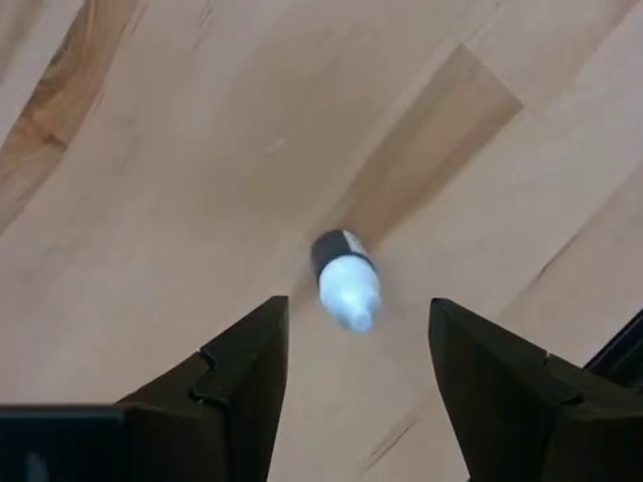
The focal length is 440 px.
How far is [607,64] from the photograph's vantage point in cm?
14.4

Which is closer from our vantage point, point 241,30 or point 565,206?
point 241,30

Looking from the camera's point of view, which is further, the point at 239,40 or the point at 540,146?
the point at 540,146

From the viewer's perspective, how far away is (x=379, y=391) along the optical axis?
6.95 inches

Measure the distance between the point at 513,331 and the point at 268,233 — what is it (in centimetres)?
10.6

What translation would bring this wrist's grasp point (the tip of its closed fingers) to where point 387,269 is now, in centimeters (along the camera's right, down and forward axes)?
(1.3, -0.9, 5.0)

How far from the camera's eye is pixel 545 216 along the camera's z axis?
0.159 meters

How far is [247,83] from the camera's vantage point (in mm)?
134

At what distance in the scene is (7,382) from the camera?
6.21 inches

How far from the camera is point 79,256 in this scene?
14.6cm

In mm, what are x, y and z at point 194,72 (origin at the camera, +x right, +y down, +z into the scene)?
(-38, -51, 132)

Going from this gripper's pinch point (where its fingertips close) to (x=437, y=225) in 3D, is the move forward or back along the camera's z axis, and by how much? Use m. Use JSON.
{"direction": "forward", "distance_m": 0.047}

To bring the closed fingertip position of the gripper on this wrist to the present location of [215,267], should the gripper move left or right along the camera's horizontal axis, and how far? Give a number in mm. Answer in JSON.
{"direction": "left", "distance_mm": 49}

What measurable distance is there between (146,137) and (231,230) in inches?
1.56

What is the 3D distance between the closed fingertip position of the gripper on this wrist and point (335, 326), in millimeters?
57

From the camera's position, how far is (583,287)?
0.171 meters

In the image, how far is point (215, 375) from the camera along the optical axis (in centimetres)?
6.5

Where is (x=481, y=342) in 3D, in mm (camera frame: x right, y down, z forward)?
(30, 19, 80)

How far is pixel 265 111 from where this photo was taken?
0.138 metres

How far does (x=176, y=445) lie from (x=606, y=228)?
0.175m

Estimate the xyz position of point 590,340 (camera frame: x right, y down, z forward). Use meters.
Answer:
(0.113, 0.042, 0.179)

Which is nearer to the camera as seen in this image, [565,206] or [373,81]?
[373,81]

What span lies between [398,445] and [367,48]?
6.24 inches

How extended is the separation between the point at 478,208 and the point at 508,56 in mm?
51

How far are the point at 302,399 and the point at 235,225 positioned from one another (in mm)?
77
